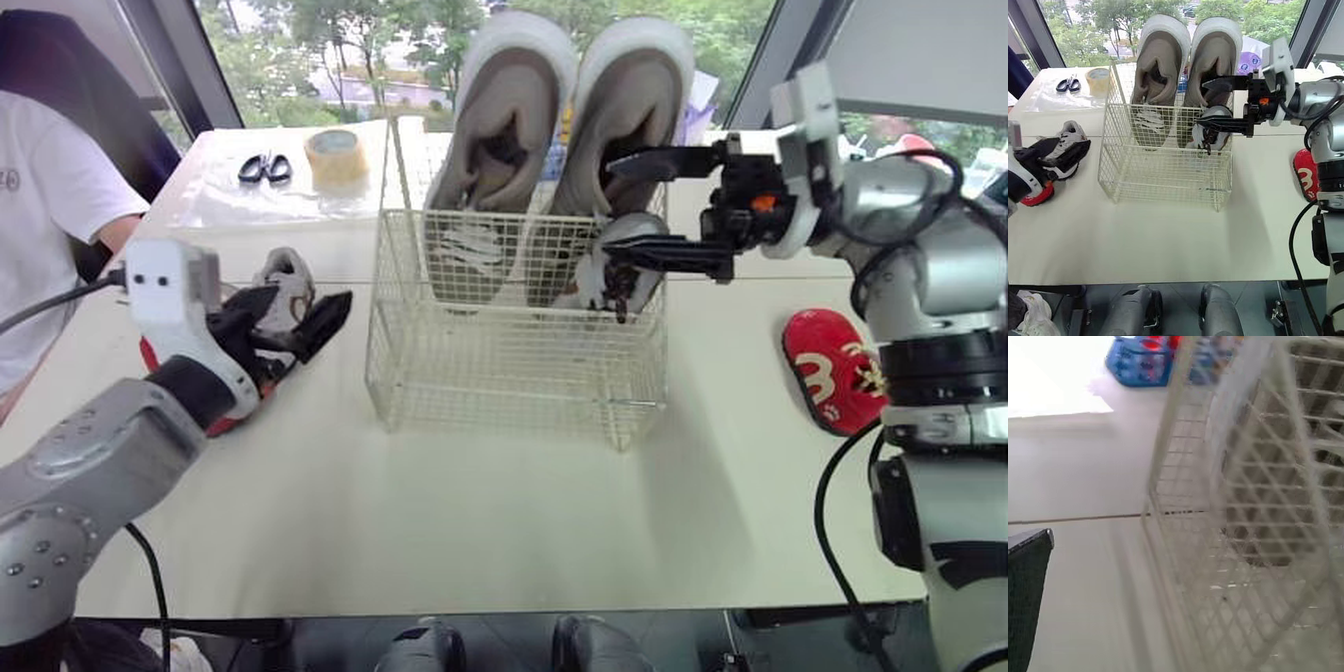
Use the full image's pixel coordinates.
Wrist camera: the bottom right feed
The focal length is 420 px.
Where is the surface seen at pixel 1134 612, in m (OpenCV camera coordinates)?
(-0.027, 0.072, 0.275)

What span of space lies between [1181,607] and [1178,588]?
1.7cm

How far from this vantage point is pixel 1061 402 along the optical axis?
460 millimetres

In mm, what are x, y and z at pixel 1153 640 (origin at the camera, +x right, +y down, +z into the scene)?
(-14, 86, 264)

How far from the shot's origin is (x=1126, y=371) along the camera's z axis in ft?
1.71

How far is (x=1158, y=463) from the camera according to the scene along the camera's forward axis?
31.4 centimetres

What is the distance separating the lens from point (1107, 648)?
253 millimetres

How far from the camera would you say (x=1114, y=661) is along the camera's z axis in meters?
0.25

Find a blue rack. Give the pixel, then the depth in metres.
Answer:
(1137, 342), 0.524 metres

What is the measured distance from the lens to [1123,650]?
10.02 inches

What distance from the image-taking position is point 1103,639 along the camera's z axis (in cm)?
25.7

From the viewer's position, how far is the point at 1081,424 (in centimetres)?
43.9
